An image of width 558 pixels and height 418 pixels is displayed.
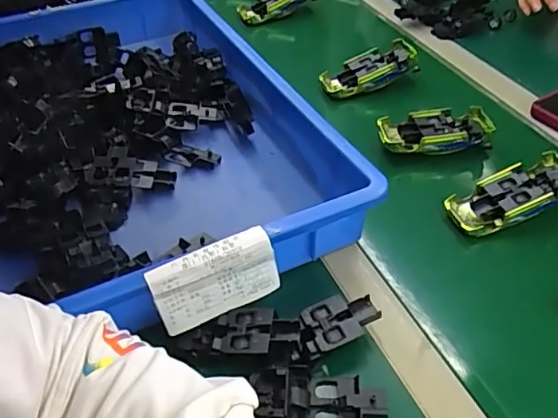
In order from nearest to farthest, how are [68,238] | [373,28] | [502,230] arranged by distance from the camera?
[68,238], [502,230], [373,28]

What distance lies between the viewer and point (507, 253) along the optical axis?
0.54m

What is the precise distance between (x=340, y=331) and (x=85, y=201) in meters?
0.29

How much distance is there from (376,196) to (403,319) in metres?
0.11

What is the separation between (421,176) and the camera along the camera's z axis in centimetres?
65.2

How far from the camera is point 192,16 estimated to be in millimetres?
802

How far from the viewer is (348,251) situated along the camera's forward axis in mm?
526

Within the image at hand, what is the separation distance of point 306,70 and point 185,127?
2.133 ft

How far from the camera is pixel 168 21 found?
2.695ft

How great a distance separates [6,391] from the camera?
0.861 feet

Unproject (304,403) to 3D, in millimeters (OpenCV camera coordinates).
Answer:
(19, 145, 401)

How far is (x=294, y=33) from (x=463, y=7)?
282 millimetres

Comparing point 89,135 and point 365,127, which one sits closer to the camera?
point 89,135

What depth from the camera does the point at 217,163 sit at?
0.60 meters

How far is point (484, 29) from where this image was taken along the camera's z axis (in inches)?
34.40

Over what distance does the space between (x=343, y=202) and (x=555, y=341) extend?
22.7 centimetres

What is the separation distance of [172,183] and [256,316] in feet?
0.67

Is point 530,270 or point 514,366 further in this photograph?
point 530,270

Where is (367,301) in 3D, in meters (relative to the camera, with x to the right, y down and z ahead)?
(0.075, 0.078, 0.452)

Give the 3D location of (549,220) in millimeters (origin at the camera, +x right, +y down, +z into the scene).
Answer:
(274, 12, 544)

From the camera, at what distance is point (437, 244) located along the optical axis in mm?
543

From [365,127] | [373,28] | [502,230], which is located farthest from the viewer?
[373,28]

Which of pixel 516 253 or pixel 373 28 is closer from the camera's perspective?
pixel 516 253
